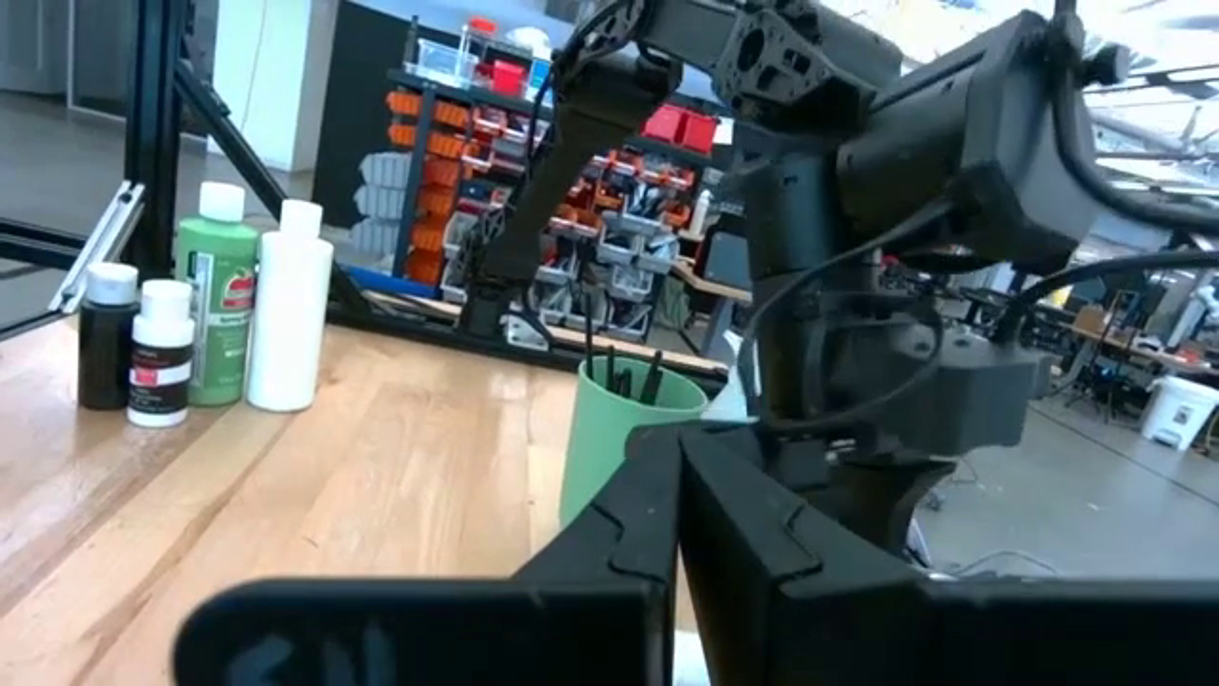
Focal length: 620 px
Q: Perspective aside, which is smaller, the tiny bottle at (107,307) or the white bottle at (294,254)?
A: tiny bottle
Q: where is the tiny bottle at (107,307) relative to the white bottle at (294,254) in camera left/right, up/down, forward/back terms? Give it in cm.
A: left by 10.3 / down by 4.2 / back by 4.4
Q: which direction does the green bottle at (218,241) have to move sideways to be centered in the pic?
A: right
